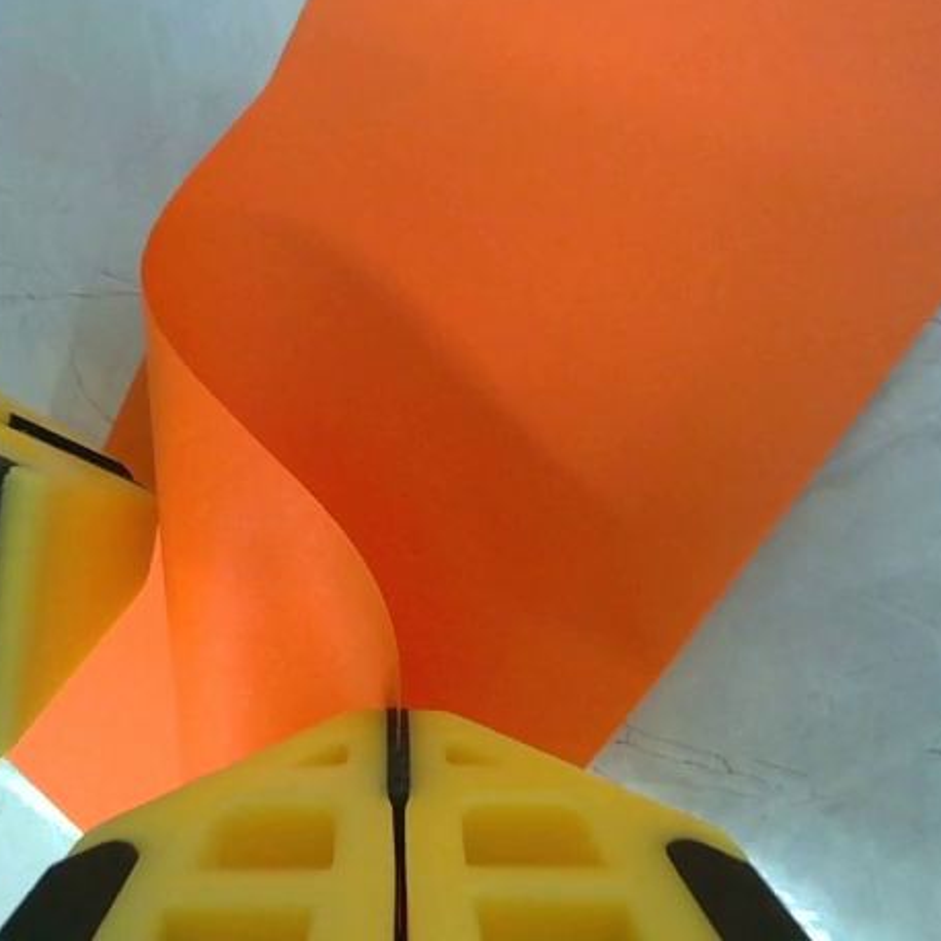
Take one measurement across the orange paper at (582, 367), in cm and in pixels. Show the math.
Physical size: about 10.2 cm
Opposite edges: (148, 367), (890, 367)
Apparent size = 890 - 148 = 742 px
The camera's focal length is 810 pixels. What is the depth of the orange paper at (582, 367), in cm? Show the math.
Distance = focal length * physical size / apparent size = 810 * 10.2 / 742 = 11.1 cm
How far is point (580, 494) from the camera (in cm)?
10.8
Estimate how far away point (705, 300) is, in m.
0.101
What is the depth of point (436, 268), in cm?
11.4
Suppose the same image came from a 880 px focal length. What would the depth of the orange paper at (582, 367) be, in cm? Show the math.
Distance = focal length * physical size / apparent size = 880 * 10.2 / 742 = 12.1 cm
